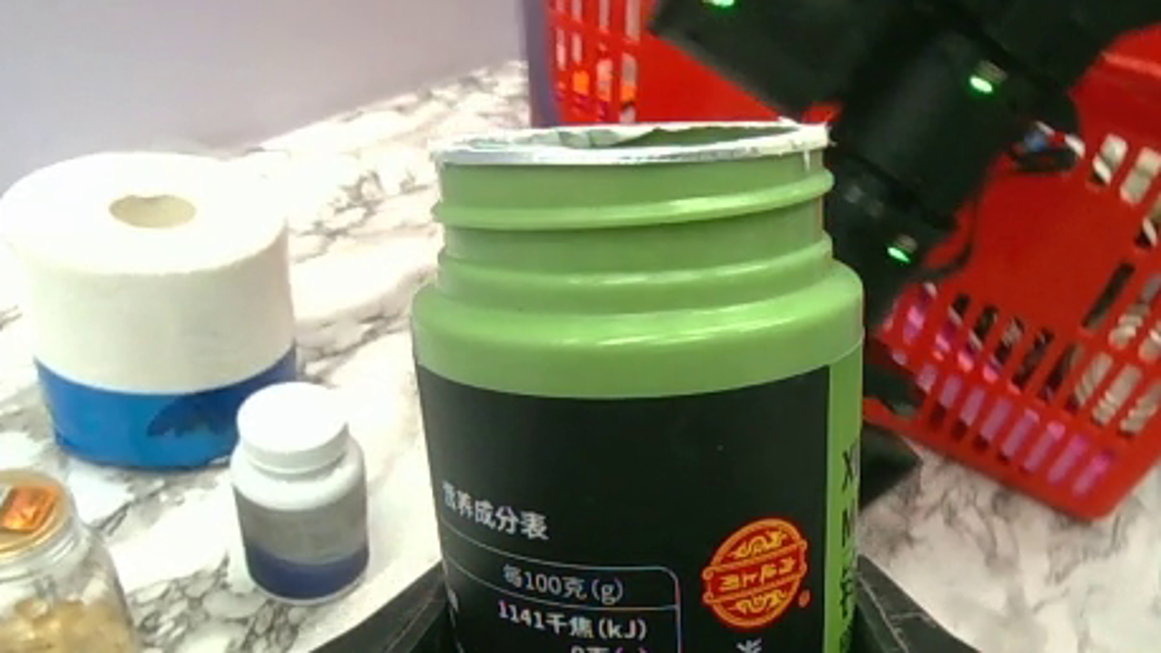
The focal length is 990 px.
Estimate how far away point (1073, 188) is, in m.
0.43
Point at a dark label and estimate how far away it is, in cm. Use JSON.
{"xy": [636, 545], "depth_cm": 9.5}
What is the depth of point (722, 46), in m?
0.30
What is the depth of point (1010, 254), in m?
0.47
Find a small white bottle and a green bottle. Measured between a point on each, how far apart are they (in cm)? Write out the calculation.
Small white bottle: pixel (299, 477), depth: about 37.4 cm
Green bottle: pixel (641, 312), depth: about 8.9 cm
Offset in the image plane: about 15.0 cm
Depth offset = 37.4 - 8.9 = 28.5 cm
Total distance = sqrt(offset in the image plane^2 + depth offset^2) = sqrt(15.0^2 + 28.5^2) = 32.2 cm
